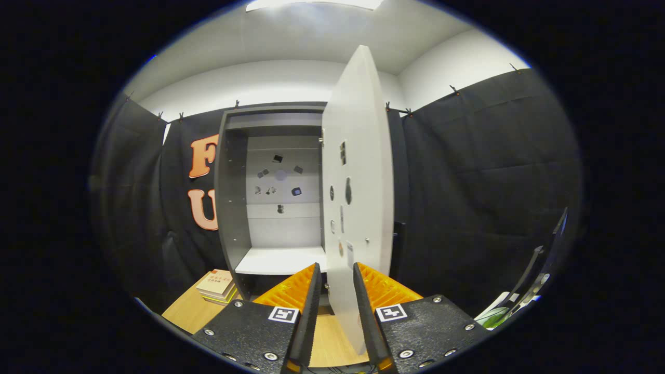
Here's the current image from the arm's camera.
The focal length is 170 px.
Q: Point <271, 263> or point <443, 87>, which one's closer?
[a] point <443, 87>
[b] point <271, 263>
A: [b]
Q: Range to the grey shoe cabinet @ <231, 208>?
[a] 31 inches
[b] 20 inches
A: [b]
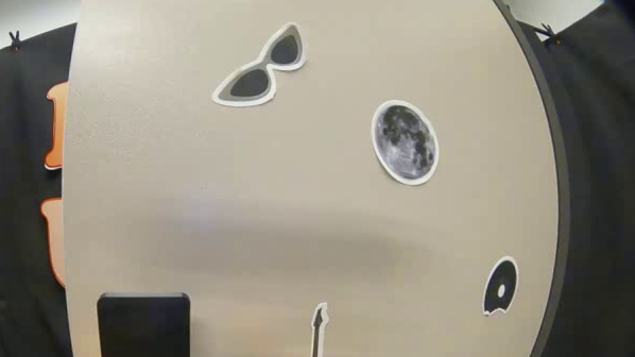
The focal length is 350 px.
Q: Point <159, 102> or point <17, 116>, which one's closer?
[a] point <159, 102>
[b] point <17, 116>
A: [a]
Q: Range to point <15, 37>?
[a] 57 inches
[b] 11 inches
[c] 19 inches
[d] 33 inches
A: [d]
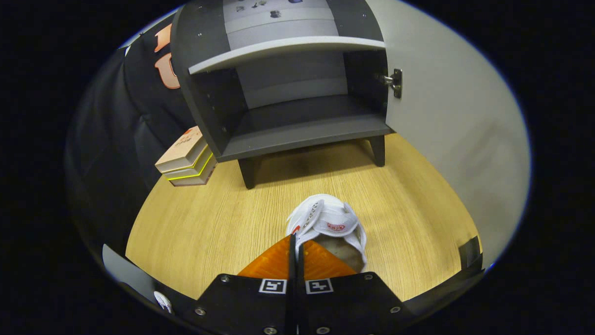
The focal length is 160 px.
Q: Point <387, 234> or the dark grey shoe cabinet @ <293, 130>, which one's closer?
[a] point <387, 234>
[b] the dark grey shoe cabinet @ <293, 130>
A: [a]
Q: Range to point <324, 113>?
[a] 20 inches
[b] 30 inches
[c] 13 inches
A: [c]
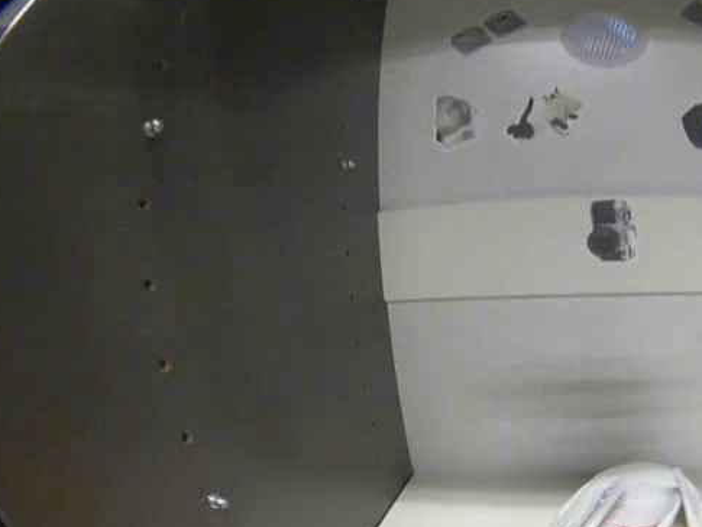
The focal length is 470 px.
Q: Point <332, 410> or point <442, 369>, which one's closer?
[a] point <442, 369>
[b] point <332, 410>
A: [b]
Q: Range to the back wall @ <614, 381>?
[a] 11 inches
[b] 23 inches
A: [a]
